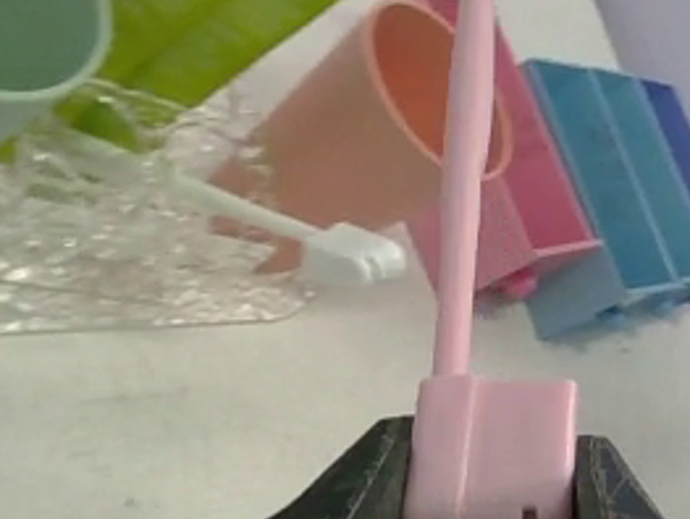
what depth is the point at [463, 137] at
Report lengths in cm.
19.3 cm

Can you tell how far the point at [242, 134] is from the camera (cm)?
42.2 cm

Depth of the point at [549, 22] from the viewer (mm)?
873 mm

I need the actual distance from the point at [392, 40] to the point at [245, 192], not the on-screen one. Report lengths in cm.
9.7 cm

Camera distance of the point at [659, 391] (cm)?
74.1 cm

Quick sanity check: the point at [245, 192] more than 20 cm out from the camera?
Yes

